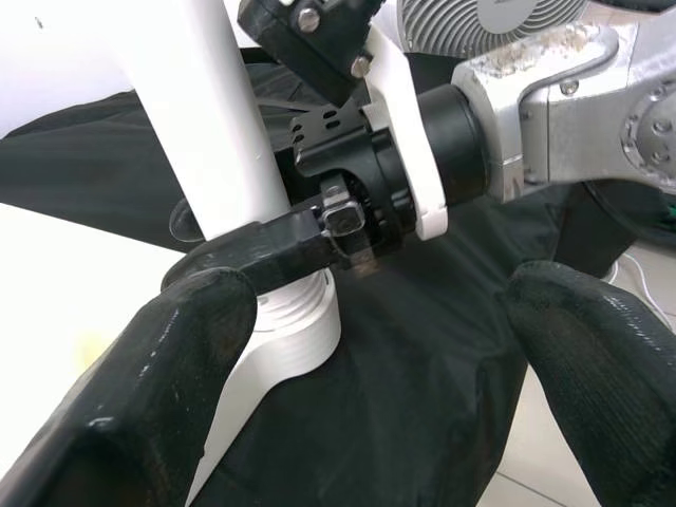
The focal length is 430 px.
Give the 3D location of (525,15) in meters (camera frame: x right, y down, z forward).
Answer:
(0.205, -0.262, 0.473)

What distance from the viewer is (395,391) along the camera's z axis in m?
0.188

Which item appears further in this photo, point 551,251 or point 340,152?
point 551,251

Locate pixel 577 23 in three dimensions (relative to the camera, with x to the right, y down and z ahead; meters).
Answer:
(0.079, -0.077, 0.143)

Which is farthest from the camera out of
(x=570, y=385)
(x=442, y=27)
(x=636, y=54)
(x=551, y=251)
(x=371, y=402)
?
(x=442, y=27)

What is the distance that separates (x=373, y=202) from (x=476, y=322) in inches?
4.10

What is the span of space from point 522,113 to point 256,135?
0.301 ft

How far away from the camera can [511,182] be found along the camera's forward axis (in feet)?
0.499

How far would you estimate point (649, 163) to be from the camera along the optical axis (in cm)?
14.4

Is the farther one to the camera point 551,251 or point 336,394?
point 551,251

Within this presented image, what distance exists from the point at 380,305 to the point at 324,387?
5.5cm

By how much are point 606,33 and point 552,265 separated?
0.321ft

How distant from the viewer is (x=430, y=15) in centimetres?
46.1

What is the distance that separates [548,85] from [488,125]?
2.2 cm

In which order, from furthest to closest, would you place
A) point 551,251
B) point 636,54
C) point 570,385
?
point 551,251 > point 636,54 > point 570,385

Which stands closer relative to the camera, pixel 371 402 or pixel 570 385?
pixel 570 385

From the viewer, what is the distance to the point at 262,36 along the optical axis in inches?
4.71

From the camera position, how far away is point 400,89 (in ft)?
0.428

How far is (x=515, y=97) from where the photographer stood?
13.8 centimetres

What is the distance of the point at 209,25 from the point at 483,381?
0.173 metres

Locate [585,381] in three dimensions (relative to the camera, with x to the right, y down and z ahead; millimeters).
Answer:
(41, 22, 72)

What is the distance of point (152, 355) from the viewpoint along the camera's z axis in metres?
0.063

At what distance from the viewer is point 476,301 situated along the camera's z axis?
0.225 m
